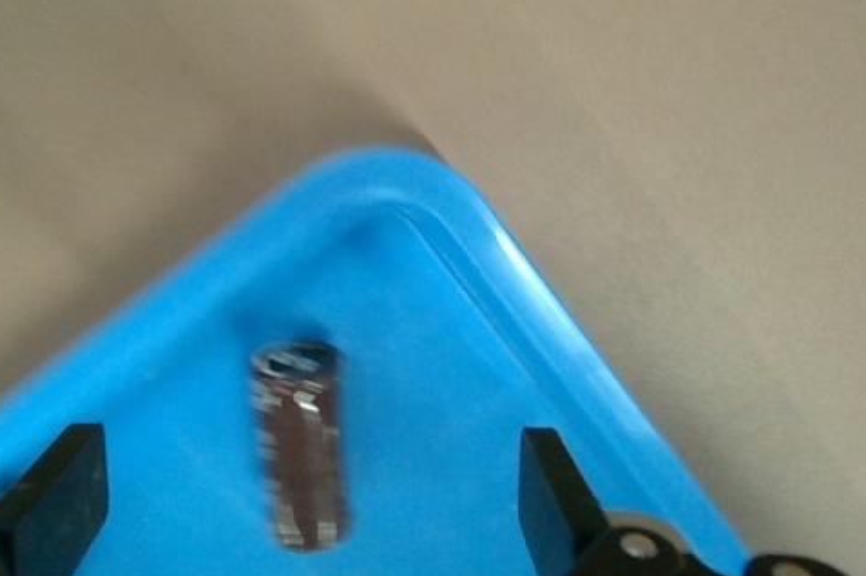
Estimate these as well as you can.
Measure longest side of the electrolytic capacitor near (298,442).
(1) 65 mm
(2) 127 mm
1
The electrolytic capacitor near (298,442) — how wide is it in reality?
(1) 153 mm
(2) 25 mm
(3) 46 mm
(4) 84 mm
2
What's the depth to the electrolytic capacitor near (298,442)?
(1) 208 mm
(2) 449 mm
1
